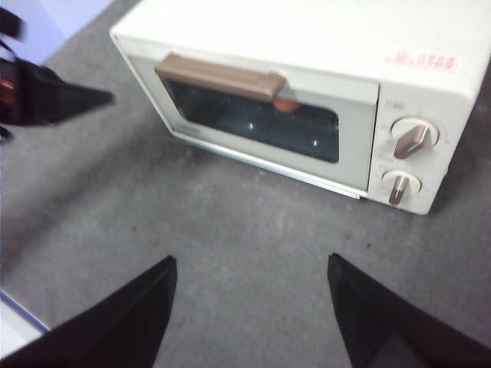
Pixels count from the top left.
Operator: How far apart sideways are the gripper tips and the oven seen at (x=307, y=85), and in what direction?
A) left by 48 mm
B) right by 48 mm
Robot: B
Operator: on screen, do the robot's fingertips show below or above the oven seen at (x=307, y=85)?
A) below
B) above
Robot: A
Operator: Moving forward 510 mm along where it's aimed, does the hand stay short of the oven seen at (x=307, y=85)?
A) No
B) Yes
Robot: A
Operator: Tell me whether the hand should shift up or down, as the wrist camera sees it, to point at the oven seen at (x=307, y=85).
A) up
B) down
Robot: A
